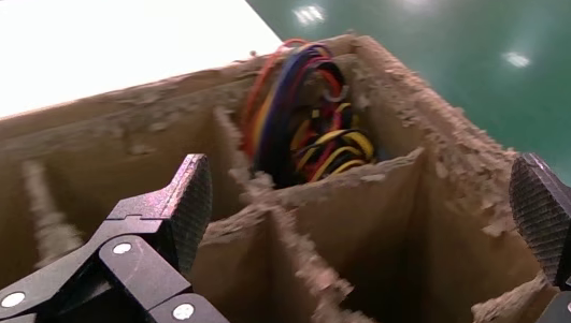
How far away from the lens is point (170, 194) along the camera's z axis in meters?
0.126

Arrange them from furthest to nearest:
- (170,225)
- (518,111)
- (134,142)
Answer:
(518,111) > (134,142) > (170,225)

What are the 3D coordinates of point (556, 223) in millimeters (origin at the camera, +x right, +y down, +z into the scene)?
(68, 16, 112)

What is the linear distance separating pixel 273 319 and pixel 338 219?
0.066 m

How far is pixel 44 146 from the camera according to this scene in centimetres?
24.1

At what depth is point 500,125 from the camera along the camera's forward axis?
159.9cm

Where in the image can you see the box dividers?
(300,266)

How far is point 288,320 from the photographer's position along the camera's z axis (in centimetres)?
23.6

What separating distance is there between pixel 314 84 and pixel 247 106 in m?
0.040

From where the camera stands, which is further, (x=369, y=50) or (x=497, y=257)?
(x=369, y=50)

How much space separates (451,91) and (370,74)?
156.0 cm

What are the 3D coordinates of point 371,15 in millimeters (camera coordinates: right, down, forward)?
(390, -662, 2069)

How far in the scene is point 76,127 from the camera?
245 millimetres

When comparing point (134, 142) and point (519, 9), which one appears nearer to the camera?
point (134, 142)

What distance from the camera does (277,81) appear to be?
25.4 cm

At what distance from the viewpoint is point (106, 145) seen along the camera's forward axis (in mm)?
255

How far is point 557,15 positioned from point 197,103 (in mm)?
2382

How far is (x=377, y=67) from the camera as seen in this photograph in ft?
0.914
